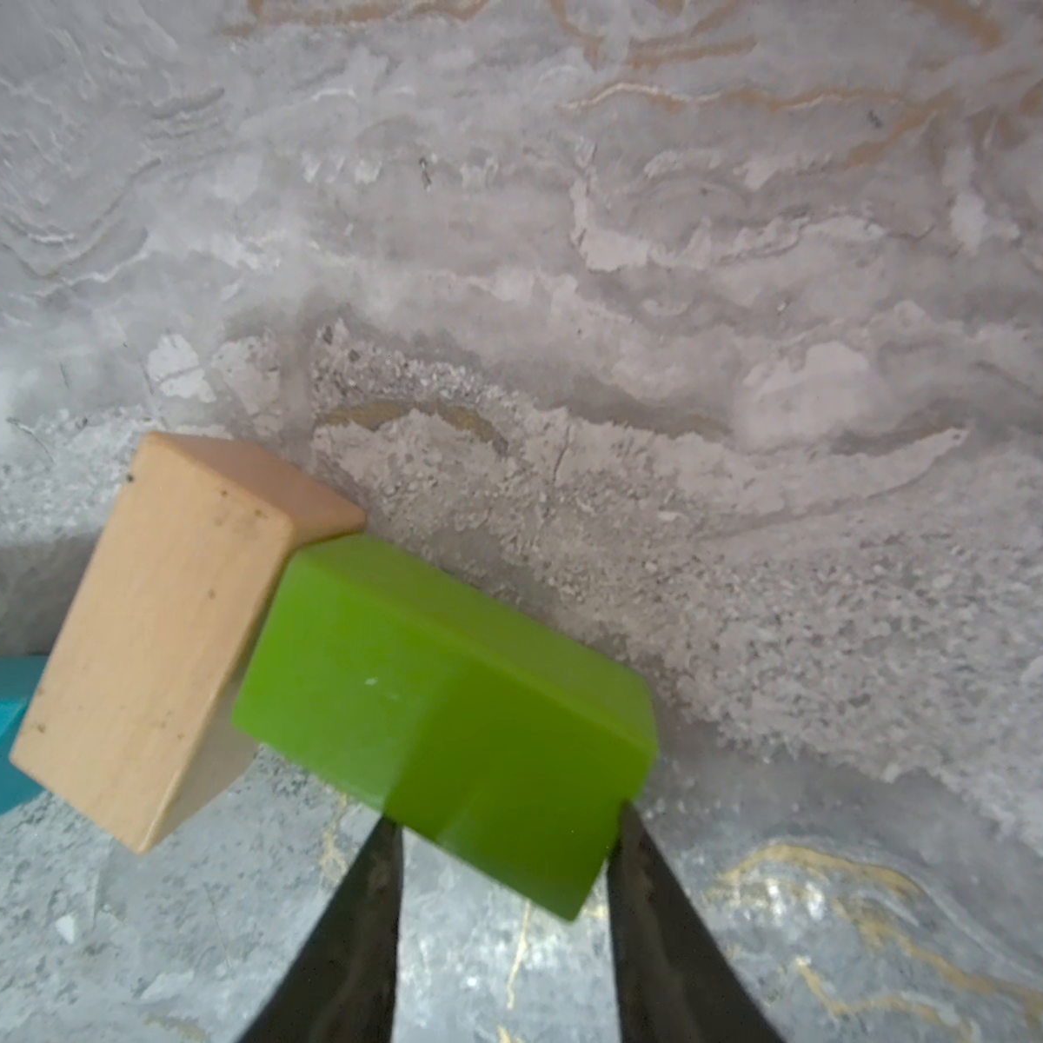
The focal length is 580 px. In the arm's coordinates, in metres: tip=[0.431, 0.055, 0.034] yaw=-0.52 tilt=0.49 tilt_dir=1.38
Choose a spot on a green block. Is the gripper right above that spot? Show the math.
Green block: at (433, 687)
Going straight down, the gripper lands at: (515, 846)
Error right in the image ~ -0.011 m
Error up in the image ~ 0.027 m
Image right, in the arm's axes = (cos(yaw), sin(yaw)) = (cos(-0.52), sin(-0.52)) = (0.868, -0.497)
Image up, in the arm's axes = (-sin(yaw), cos(yaw)) = (0.497, 0.868)
Move = error right * image right + error up * image up = -0.011 * (0.868, -0.497) + 0.027 * (0.497, 0.868) = (0.004, 0.029) m
Goal = tip + move = (0.431, 0.055) + (0.004, 0.029) = (0.435, 0.084) m
Length of the move = sqrt(0.004**2 + 0.029**2) = 0.029 m
Lined up (within 0.02 m)? 0.029 >= 0.02, so no
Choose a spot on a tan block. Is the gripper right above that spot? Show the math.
Tan block: at (163, 633)
Going straight down, the gripper lands at: (515, 846)
Error right in the image ~ -0.056 m
Error up in the image ~ 0.033 m
Image right, in the arm's axes = (cos(yaw), sin(yaw)) = (cos(-0.52), sin(-0.52)) = (0.868, -0.497)
Image up, in the arm's axes = (-sin(yaw), cos(yaw)) = (0.497, 0.868)
Move = error right * image right + error up * image up = -0.056 * (0.868, -0.497) + 0.033 * (0.497, 0.868) = (-0.032, 0.056) m
Goal = tip + move = (0.431, 0.055) + (-0.032, 0.056) = (0.399, 0.111) m
Length of the move = sqrt((-0.032)**2 + 0.056**2) = 0.064 m
Lined up (within 0.02 m)? 0.064 >= 0.02, so no
